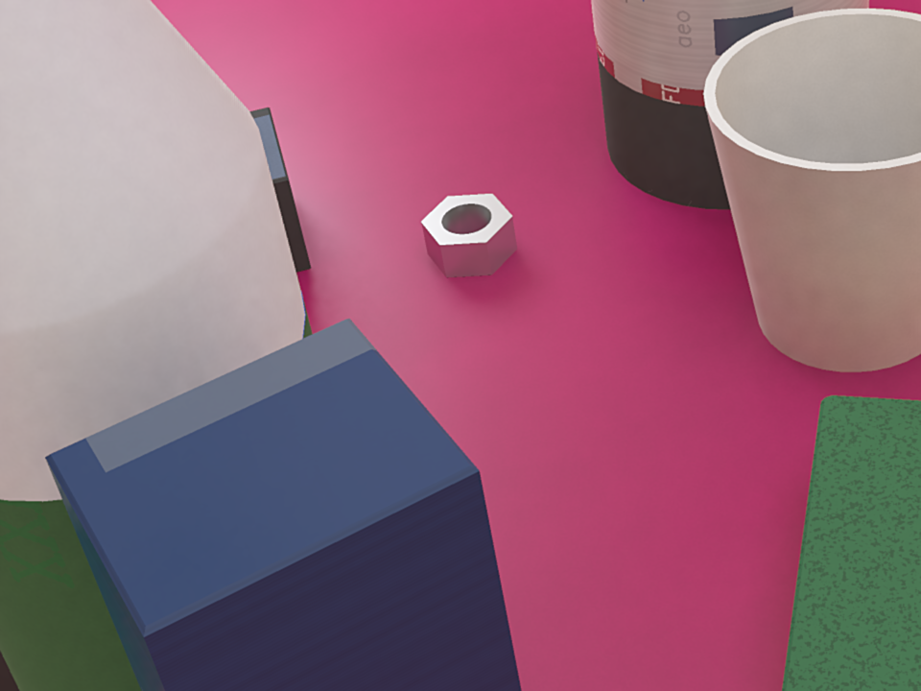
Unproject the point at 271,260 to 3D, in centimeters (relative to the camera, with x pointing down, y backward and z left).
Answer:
(-1.4, -29.5, 3.2)

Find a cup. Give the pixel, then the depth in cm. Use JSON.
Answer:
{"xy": [819, 216], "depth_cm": 45.9}

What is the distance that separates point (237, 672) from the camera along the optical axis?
0.23 m

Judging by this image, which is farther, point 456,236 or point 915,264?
point 456,236

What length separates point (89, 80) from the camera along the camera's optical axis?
0.859 feet

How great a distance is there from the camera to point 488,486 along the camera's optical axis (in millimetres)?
490

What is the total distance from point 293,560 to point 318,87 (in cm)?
45.9

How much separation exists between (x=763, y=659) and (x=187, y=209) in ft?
0.72

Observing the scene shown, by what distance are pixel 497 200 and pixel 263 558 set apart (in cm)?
35.6

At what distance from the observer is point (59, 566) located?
0.30m

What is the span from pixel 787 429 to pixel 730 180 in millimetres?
71

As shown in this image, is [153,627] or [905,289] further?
[905,289]

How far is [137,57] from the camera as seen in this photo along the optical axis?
269 mm

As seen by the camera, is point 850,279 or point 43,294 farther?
point 850,279

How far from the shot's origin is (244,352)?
29.1 cm

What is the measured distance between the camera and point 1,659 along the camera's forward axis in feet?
1.39

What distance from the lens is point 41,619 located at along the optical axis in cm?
31.2

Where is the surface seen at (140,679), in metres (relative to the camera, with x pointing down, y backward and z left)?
(0.050, -0.264, 0.048)
